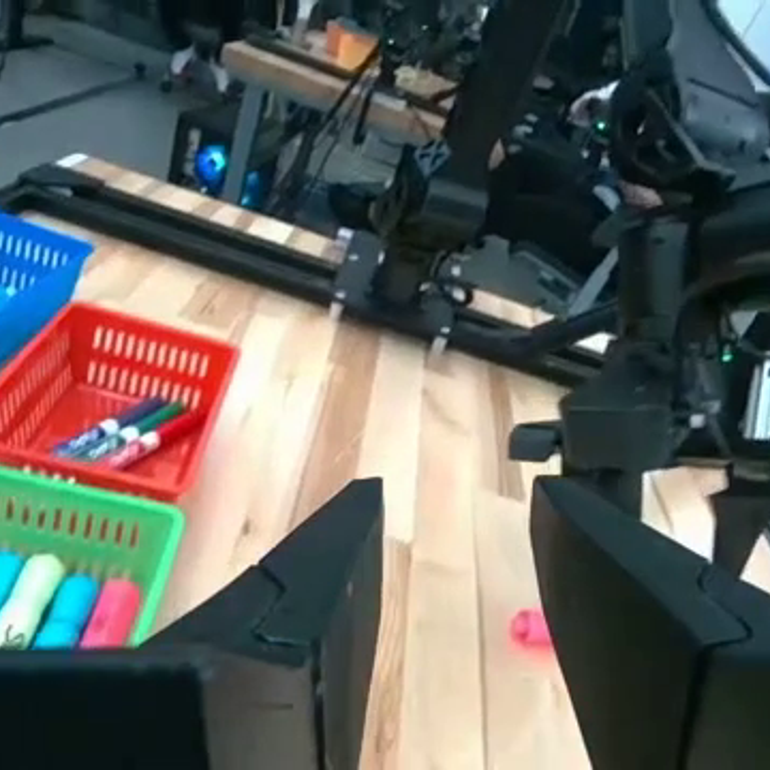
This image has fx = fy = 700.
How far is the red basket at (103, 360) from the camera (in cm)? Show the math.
Real size ≈ 13.5 cm
Edges: (1, 372), (210, 429)
Apparent size = √((210 − 1)² + (429 − 372)²) = 217 px
Depth = focal length × real size / apparent size = 700 × 13.5 / 217 = 43.5 cm
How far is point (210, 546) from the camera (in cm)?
39.0
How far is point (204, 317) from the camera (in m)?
0.596
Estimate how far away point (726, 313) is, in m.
0.331
